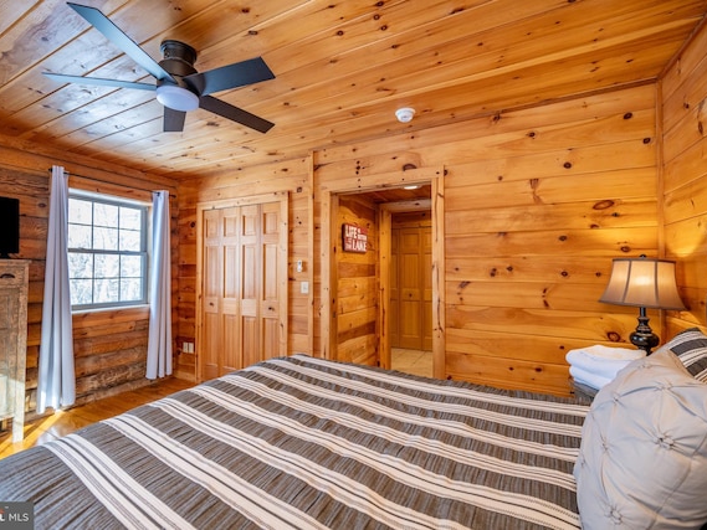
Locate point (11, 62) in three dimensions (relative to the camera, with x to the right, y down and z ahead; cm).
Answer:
(-186, -110, 177)

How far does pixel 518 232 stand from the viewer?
242 centimetres

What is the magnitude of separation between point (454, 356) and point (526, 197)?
50.3 inches

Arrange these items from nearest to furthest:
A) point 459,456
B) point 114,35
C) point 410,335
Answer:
point 459,456 → point 114,35 → point 410,335

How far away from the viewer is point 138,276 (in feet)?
12.6

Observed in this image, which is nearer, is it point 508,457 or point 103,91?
point 508,457

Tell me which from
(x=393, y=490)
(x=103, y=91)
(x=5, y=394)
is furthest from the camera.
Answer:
(x=5, y=394)

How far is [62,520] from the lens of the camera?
738mm

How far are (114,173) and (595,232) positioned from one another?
437cm

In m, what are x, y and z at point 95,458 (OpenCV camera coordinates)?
(-0.76, 0.57, 0.97)

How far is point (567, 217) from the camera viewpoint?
229 centimetres

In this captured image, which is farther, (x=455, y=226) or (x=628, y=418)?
(x=455, y=226)

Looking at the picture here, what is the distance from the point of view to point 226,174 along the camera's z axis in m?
3.83

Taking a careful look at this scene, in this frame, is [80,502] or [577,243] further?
[577,243]

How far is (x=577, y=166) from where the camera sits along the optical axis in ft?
7.43

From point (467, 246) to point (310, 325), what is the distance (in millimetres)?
1608

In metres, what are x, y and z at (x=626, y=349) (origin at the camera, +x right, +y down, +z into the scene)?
(1.54, 0.48, 1.93)

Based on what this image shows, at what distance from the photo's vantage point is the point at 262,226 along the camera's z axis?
360 centimetres

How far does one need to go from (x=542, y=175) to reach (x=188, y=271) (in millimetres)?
3896

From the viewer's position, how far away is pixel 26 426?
110 inches

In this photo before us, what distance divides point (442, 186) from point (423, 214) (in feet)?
9.88

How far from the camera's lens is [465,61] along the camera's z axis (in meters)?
1.86

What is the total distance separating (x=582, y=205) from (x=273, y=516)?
96.4 inches
